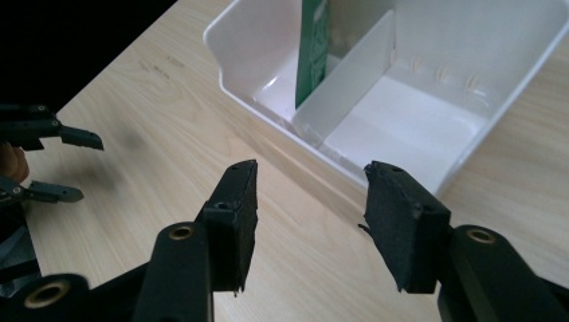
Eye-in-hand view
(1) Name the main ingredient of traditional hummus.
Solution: chickpeas
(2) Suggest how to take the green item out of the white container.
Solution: Pinch it gently near its top edge and lift it straight up so it clears the sides.
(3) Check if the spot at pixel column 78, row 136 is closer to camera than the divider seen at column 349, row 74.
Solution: No
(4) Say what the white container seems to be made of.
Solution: It seems to be made of smooth, glossy plastic.
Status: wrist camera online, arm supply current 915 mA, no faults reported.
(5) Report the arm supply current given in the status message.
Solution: 915 mA
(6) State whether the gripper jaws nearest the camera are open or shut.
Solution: open
